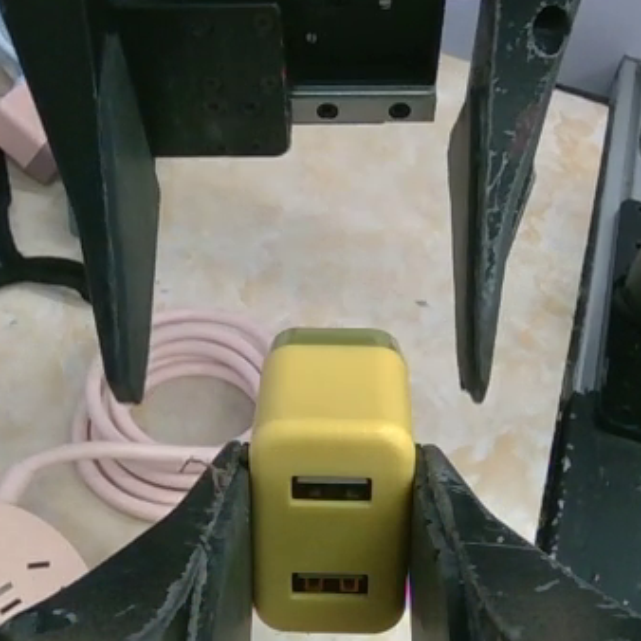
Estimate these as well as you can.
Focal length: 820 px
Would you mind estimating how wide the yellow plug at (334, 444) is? 0.024 meters
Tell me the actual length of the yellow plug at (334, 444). 0.051 meters
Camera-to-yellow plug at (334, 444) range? 0.123 meters
